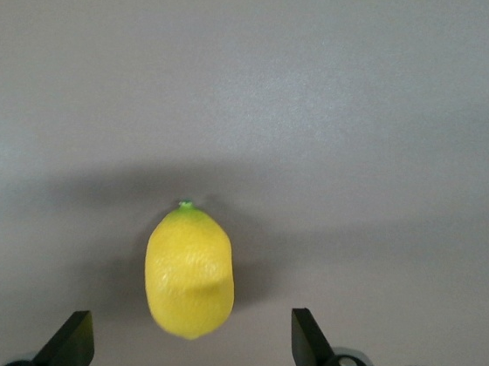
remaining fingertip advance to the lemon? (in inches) About 1.7 in.
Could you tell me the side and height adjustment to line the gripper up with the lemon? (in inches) Left by 0.2 in and up by 0.6 in.
